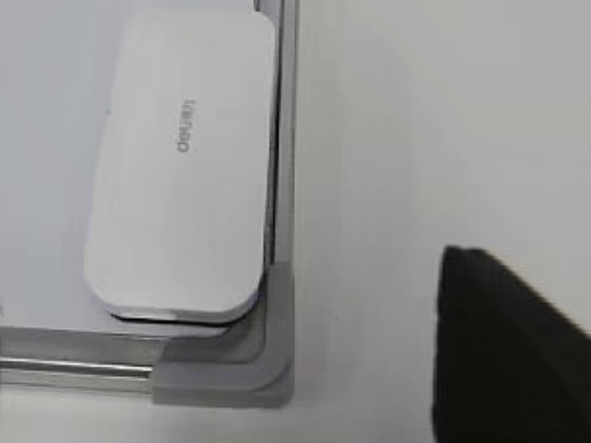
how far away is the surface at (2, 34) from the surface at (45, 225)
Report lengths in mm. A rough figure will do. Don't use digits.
Ninety-nine millimetres
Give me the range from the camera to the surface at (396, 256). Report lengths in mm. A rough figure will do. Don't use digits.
Three hundred seventy-three millimetres
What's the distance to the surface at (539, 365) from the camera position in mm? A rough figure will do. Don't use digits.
Ninety-four millimetres
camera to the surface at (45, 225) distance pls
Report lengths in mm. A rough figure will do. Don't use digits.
Three hundred sixty-two millimetres
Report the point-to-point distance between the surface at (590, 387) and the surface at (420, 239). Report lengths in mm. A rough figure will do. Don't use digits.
Two hundred eighty-seven millimetres
